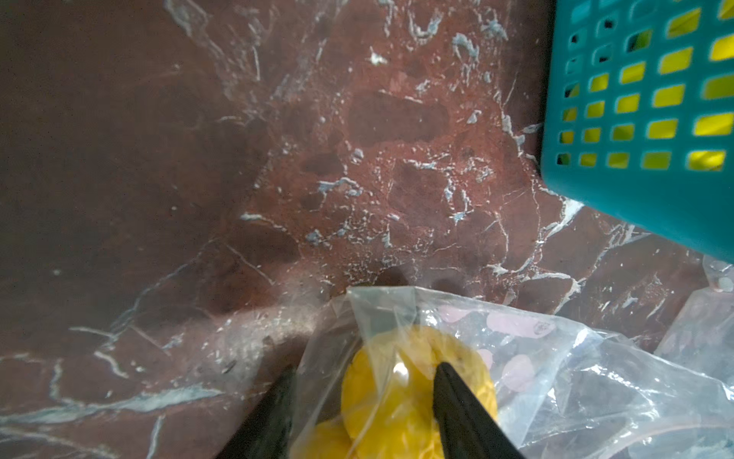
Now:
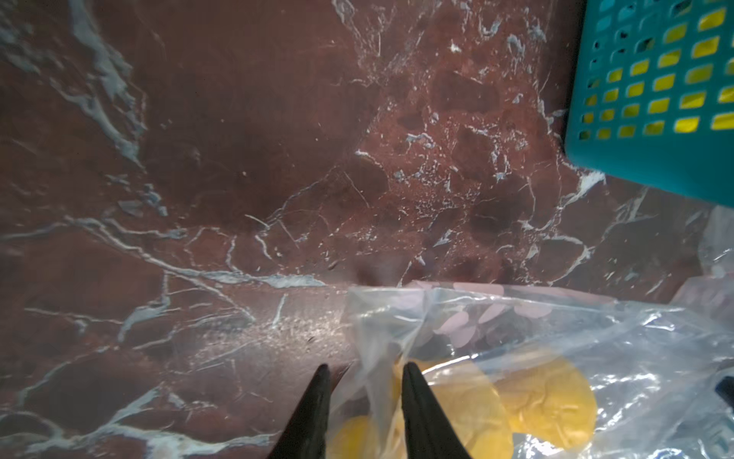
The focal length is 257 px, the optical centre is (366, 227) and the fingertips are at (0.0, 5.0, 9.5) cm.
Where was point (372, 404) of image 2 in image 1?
out of view
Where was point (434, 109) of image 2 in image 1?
[356, 145]
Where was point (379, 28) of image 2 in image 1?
[254, 39]
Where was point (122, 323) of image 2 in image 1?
out of view
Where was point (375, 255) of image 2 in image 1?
[293, 343]
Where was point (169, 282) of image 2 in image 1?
out of view
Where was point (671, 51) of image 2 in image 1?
[676, 51]
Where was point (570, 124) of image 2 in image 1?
[546, 143]
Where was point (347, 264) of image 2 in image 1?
[251, 361]
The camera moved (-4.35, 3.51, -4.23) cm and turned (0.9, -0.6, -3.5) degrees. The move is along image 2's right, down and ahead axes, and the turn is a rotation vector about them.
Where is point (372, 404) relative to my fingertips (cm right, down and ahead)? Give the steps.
Match in image 1: out of view, so can't triangulate
Depth by eye ≈ 16.8 cm
Right of the camera ≈ 0.4 cm
Down from the camera ≈ 10.8 cm
Offset = (right, down, depth) − fingertips = (0.4, 10.8, 16.8) − (0.0, 5.0, 9.5) = (0.4, 5.8, 7.3) cm
Between the fingers? no
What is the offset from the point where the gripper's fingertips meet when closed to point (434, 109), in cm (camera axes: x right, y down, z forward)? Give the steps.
Match in image 1: (356, 145)
Lens distortion: small
Corrected for the turn = (356, 145) rotated by (-0.9, 0.6, 3.5) degrees = (364, 149)
Disparity in x = 364 − 434 = -70 px
Pixels from centre = 364 − 366 = -2 px
Depth = (focal length × move right − pixels from centre × move ahead) ÷ disparity = (257 × (-4.35) − (-2) × (-4.23)) ÷ (-70) = (-1117.95 − 8.46) ÷ (-70) = -1126.41 ÷ (-70) = 16.1 cm
Right of the camera ≈ 4.3 cm
Down from the camera ≈ -6.9 cm
Offset = (right, down, depth) − fingertips = (4.3, -6.9, 16.1) − (0.0, 5.0, 9.5) = (4.3, -11.9, 6.6) cm
Between the fingers? no
